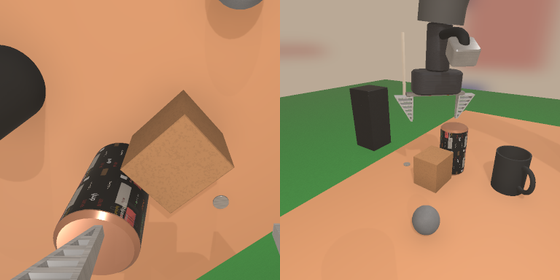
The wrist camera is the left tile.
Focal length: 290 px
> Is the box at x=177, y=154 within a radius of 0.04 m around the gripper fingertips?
no
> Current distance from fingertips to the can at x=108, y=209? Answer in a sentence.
It measures 0.077 m.
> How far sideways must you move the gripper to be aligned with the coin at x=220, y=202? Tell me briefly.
From here, 0.044 m to the right.
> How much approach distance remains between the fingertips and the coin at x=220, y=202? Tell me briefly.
0.165 m.
